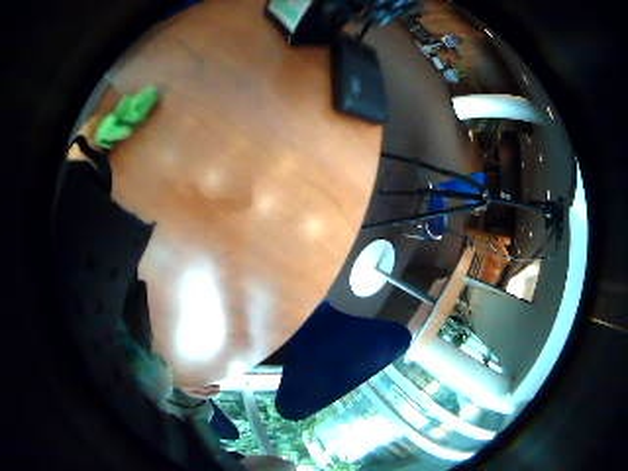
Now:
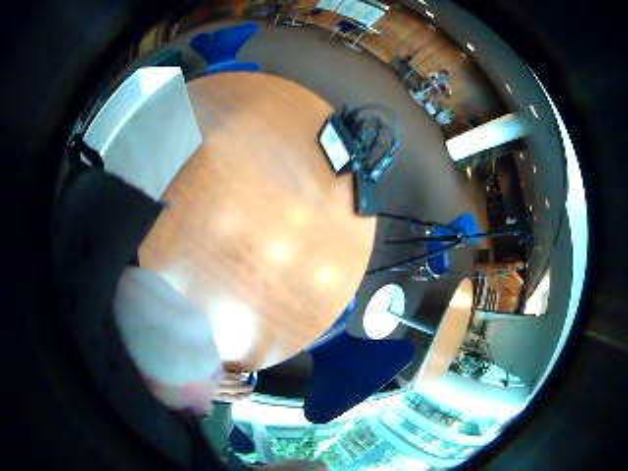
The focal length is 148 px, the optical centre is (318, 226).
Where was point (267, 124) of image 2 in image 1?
out of view
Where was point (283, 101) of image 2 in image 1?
out of view
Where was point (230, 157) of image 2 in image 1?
out of view
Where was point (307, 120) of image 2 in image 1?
out of view
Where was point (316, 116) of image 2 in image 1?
out of view
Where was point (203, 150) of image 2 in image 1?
out of view
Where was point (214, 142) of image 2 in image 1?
out of view
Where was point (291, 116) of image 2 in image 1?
out of view
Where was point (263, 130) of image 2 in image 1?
out of view
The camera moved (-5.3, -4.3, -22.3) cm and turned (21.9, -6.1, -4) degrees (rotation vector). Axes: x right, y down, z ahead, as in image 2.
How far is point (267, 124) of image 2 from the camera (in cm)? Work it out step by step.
In image 1: out of view, so can't triangulate
Estimated depth: about 32.4 cm
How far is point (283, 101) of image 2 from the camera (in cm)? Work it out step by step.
In image 1: out of view, so can't triangulate
Estimated depth: about 35.0 cm
